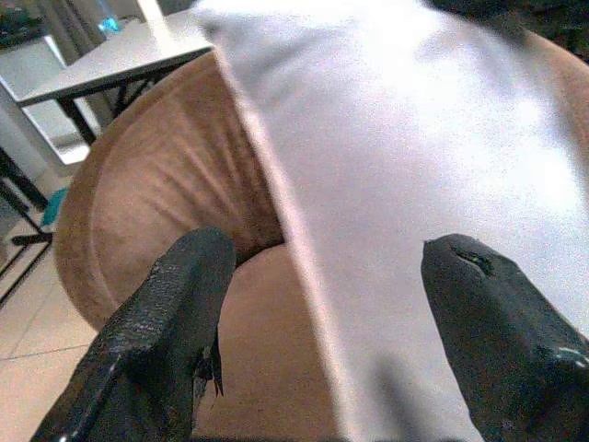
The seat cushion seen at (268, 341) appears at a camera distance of 23 inches.
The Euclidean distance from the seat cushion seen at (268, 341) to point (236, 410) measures 4 inches.
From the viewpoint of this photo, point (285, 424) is 19 inches away.
